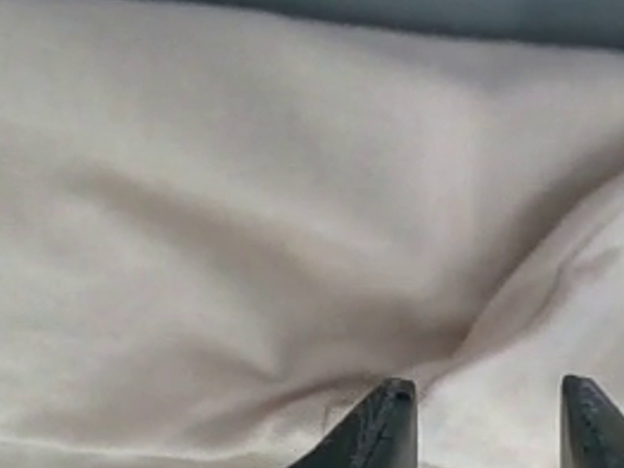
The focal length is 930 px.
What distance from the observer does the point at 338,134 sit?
191mm

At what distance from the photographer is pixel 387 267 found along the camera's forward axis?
0.657 ft

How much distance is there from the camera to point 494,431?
0.659 ft

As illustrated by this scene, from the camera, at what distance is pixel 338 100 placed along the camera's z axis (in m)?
0.19

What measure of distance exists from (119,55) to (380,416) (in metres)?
0.10

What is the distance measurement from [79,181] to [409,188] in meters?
0.07

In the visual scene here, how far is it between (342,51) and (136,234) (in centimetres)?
5.7

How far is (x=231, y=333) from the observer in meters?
0.21

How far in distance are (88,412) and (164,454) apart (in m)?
0.02

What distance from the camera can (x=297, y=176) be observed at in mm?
194

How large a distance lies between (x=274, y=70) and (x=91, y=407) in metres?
0.09

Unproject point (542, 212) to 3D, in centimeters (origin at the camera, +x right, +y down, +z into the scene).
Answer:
(5.0, -0.5, 19.7)

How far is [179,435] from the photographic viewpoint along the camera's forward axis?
8.59 inches

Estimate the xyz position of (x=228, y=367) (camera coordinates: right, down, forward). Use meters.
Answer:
(-0.018, 0.030, 0.211)

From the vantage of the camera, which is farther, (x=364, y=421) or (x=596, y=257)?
(x=596, y=257)

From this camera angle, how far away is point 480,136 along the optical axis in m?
0.19

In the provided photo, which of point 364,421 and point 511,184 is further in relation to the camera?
point 511,184

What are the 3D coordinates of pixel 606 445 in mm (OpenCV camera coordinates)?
(34, 25, 104)

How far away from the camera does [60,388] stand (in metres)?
0.21

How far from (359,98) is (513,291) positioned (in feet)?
0.17
